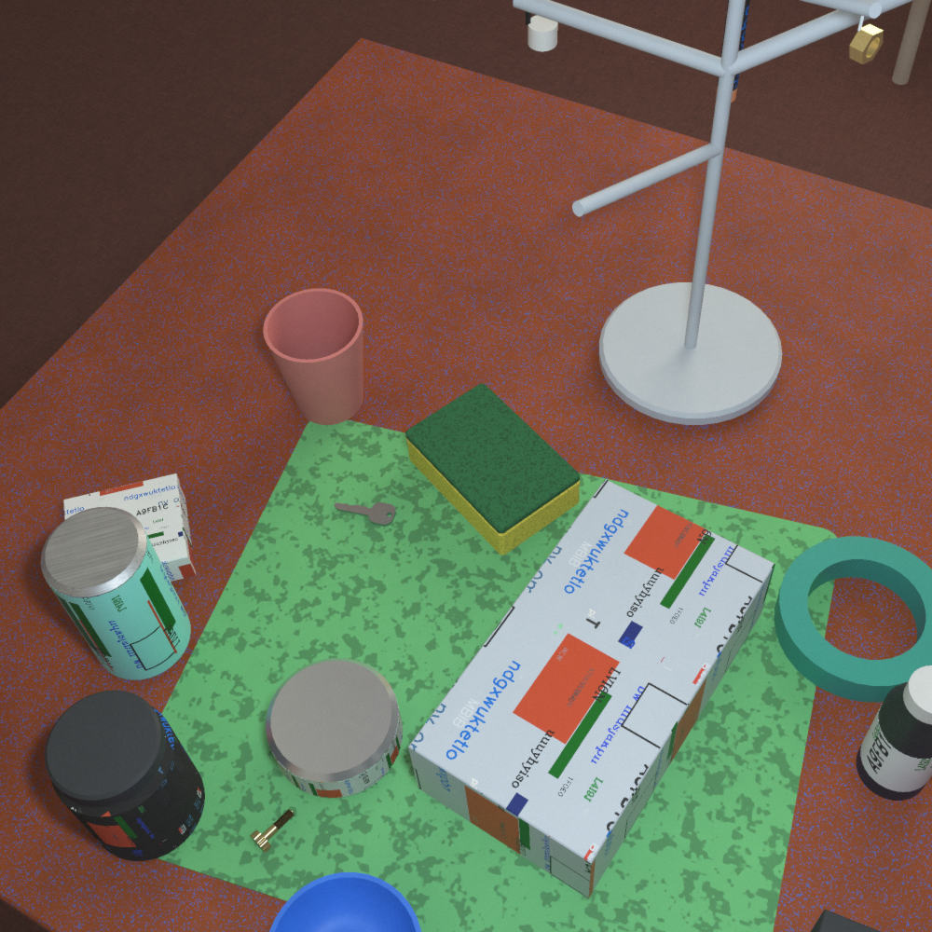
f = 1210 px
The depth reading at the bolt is 75cm.
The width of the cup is 7cm.
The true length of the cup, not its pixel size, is 10cm.
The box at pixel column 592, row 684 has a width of 14cm.
